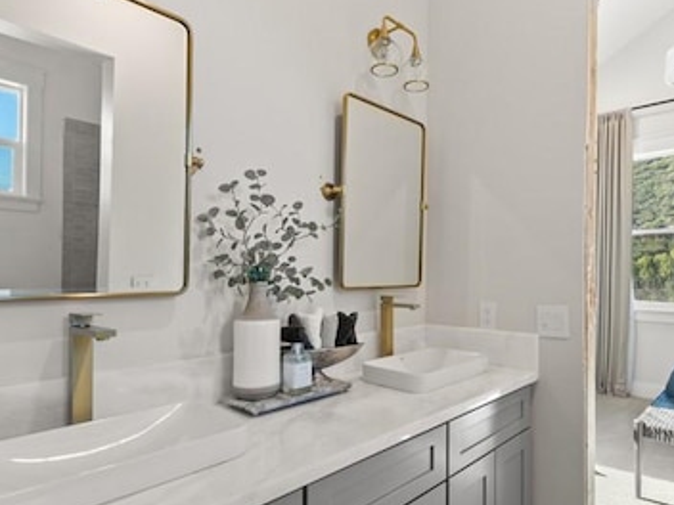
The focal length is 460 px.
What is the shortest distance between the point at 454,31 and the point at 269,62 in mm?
952

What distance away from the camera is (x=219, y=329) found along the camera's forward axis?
1.41 metres

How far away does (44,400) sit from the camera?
1098 mm

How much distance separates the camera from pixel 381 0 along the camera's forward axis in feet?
6.43

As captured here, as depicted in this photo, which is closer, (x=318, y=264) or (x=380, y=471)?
(x=380, y=471)

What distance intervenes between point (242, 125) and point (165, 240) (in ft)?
1.45

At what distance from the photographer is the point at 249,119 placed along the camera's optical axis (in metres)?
1.52

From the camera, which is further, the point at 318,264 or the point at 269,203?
the point at 318,264

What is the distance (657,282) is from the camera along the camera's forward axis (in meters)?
3.53

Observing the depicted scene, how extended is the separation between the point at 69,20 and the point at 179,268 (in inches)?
24.7

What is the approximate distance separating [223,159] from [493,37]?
1244 mm

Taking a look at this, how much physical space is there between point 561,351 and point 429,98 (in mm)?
1273

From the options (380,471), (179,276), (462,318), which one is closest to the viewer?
(380,471)

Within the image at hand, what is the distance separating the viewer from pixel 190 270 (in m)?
1.36

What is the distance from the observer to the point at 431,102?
6.94 ft

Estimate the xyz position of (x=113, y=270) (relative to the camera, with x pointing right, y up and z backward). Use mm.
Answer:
(-541, -51, -1227)

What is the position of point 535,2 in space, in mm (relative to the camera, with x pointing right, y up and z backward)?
(787, 973, -1744)

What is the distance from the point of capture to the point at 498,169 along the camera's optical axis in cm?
182

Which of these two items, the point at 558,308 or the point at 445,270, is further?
the point at 445,270

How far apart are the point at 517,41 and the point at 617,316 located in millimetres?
2662

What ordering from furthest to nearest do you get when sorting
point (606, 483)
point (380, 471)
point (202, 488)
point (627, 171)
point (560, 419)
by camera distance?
1. point (627, 171)
2. point (606, 483)
3. point (560, 419)
4. point (380, 471)
5. point (202, 488)

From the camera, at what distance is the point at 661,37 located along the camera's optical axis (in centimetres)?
309

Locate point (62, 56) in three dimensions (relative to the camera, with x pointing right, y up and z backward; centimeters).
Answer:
(-61, 45, -118)
